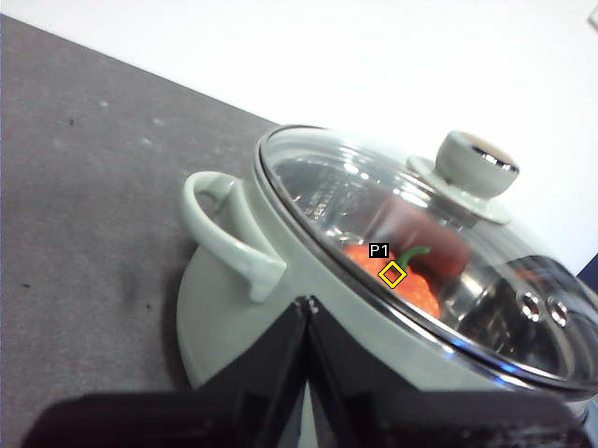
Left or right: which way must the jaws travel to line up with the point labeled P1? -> right
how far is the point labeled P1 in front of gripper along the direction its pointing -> about 13.1 cm
